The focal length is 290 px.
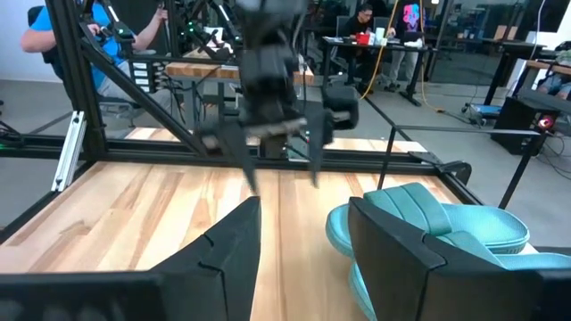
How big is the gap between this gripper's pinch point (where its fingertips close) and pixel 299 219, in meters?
0.37

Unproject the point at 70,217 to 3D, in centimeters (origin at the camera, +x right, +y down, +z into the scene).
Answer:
(-32.7, 9.2, 43.9)

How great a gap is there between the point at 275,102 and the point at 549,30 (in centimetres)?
423.3

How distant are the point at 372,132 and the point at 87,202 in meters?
2.98

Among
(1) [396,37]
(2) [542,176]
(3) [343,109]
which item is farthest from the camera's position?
(1) [396,37]

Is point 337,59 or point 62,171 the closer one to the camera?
point 62,171

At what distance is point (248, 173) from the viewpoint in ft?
1.02

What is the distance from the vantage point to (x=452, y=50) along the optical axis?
4310mm

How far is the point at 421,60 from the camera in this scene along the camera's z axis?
425.0cm

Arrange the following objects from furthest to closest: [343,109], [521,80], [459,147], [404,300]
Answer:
[521,80] → [459,147] → [343,109] → [404,300]

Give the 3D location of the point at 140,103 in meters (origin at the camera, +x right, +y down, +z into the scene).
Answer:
(-0.272, -0.101, 0.545)

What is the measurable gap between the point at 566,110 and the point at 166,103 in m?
3.43

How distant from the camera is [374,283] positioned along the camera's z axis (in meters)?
0.08

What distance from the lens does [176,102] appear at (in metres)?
1.67

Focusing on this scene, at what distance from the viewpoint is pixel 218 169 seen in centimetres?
59.4

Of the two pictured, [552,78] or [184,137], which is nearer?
[184,137]

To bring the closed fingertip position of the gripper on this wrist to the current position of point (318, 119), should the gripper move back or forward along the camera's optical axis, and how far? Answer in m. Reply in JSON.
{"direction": "forward", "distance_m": 0.203}

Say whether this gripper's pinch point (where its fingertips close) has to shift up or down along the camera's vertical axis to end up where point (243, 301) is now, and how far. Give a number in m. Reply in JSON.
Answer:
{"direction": "down", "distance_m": 0.020}

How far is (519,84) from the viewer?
3284mm

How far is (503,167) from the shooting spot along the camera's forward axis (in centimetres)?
261.5

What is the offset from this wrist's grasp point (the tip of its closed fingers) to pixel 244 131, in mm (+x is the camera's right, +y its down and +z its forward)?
(-54, -46, 203)

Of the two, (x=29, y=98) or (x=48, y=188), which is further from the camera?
(x=29, y=98)

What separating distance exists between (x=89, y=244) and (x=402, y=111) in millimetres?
4096

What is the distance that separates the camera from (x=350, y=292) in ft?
1.17

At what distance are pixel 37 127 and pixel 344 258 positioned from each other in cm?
326.9

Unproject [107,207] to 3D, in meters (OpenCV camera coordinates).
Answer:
(-0.287, 0.081, 0.466)

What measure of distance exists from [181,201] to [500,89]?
4867 millimetres
